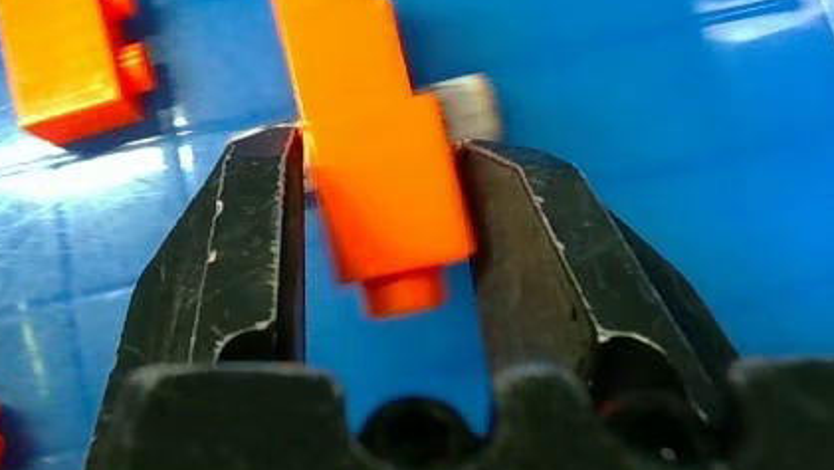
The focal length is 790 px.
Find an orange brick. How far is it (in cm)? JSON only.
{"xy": [363, 135], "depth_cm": 10.3}
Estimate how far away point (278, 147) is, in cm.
10.2
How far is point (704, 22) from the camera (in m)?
0.149
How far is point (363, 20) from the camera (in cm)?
11.6
